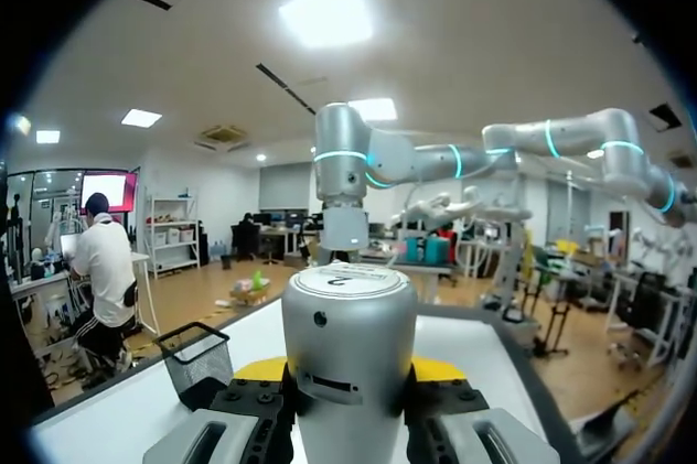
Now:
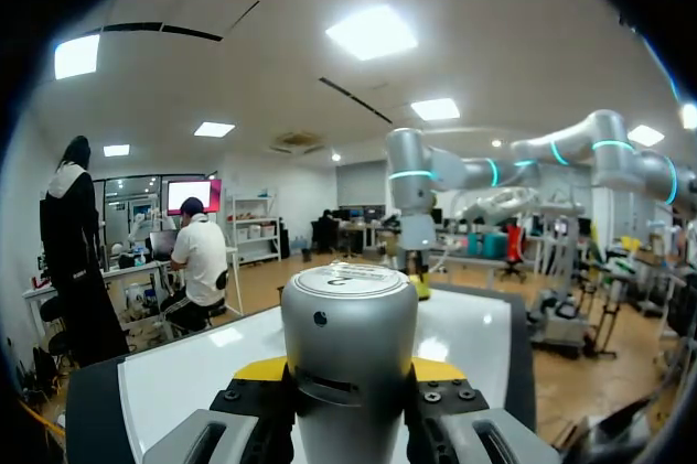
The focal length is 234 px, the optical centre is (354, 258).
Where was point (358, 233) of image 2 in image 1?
[280, 238]
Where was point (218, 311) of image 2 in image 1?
[132, 331]
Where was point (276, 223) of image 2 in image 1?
[195, 226]
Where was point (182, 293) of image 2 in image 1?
[90, 312]
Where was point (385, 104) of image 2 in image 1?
[319, 100]
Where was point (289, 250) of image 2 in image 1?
[208, 257]
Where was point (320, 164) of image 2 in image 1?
[244, 164]
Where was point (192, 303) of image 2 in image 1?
[101, 324]
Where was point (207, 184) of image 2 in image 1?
[122, 179]
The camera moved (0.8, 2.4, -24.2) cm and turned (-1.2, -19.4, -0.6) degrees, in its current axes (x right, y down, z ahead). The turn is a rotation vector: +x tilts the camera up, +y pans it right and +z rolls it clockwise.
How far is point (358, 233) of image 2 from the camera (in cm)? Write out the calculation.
In image 1: (280, 238)
Lens distortion: small
Corrected for the turn = (280, 238) rotated by (1.2, 19.4, 0.6) degrees = (362, 234)
Parallax in x = 362 - 358 = 4 px, too small to triangulate
Depth ≈ 590.5 cm
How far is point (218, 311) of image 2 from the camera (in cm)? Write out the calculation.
In image 1: (132, 331)
Lens distortion: too large to triangulate
Depth ≈ 228.2 cm
